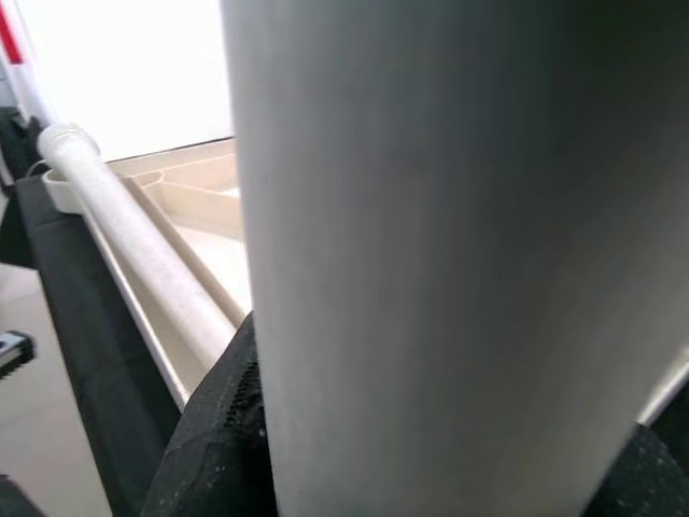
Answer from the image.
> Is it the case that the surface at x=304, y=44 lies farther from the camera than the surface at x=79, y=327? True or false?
False.
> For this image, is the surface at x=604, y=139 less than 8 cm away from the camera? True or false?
True.
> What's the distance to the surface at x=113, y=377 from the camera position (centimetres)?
26.9
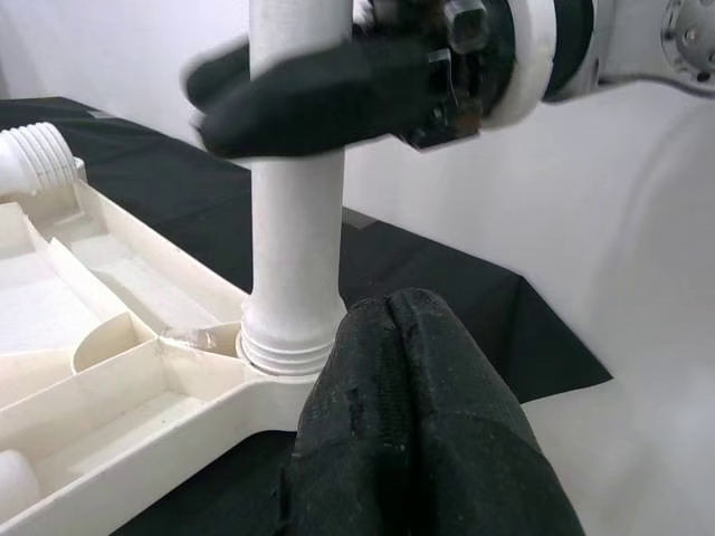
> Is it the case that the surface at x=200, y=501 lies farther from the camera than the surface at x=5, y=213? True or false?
False.
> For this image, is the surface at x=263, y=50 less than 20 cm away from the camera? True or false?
True.
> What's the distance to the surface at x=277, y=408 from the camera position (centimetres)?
22.1
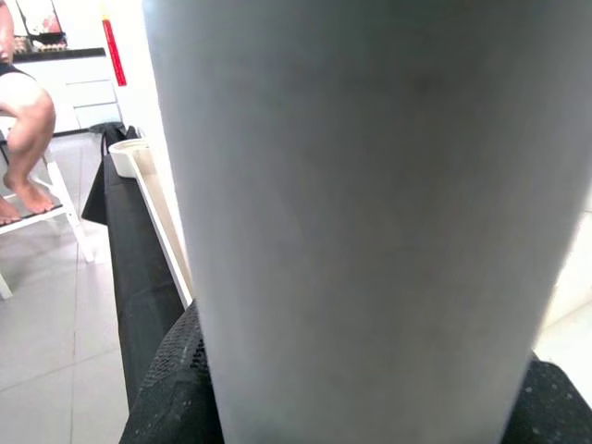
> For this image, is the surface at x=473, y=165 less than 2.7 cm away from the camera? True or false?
False.
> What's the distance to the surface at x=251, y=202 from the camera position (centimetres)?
4.7
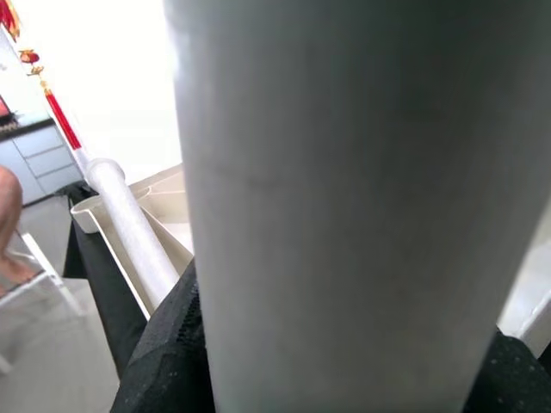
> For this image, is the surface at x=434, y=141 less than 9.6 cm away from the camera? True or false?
True.
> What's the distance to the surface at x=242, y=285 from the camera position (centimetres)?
5.5
